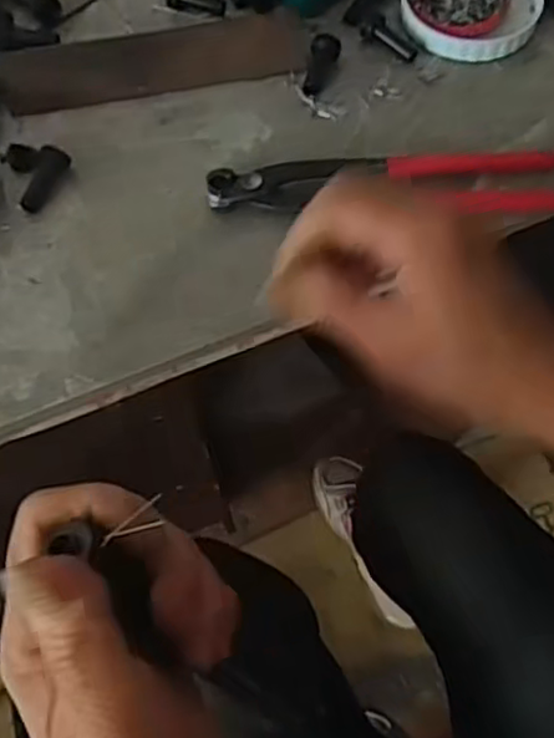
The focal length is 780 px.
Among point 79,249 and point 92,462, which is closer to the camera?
point 79,249

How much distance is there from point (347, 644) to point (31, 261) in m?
0.855

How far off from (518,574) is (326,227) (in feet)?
1.033

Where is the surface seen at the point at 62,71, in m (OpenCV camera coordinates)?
(-0.134, -0.187, 0.488)

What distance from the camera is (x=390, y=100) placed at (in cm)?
47.4

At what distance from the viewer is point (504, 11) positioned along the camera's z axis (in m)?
0.497

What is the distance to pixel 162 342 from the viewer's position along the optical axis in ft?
1.329

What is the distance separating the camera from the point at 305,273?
0.299 metres

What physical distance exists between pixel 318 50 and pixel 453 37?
0.279ft

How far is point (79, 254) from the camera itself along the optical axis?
1.423ft

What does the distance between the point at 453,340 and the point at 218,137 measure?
250mm

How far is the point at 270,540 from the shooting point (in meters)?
1.148

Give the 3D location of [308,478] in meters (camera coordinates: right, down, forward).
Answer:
(0.045, 0.157, 1.134)

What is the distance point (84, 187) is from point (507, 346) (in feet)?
0.919

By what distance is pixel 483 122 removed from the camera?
0.467m

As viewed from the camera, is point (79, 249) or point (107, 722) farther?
point (79, 249)

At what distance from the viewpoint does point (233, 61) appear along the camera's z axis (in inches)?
19.20

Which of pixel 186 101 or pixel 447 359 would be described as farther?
pixel 186 101

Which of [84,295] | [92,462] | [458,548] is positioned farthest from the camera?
[92,462]

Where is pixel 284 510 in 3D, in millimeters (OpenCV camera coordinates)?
(11, 205, 1141)

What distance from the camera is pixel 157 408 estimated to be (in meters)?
0.711

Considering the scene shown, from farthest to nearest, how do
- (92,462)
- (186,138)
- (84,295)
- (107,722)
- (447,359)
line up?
1. (92,462)
2. (186,138)
3. (84,295)
4. (447,359)
5. (107,722)

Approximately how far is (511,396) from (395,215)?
0.078 meters
